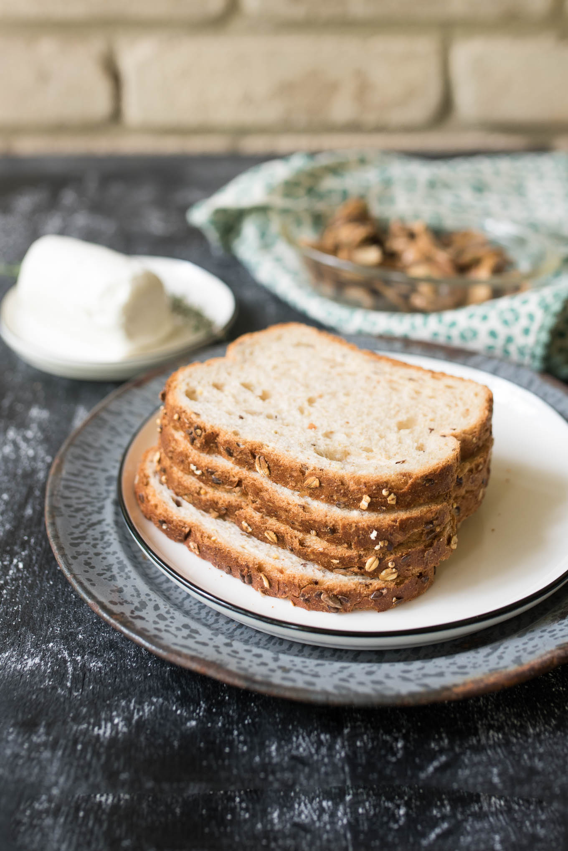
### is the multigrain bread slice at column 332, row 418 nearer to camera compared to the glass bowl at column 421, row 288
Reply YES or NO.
YES

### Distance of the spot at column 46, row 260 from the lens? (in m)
0.542

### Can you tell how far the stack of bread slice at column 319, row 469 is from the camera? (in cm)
39.0

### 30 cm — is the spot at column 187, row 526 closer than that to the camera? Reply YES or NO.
NO

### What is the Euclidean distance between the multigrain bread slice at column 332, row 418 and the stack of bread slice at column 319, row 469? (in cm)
4.0

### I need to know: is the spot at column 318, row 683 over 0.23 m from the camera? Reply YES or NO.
YES

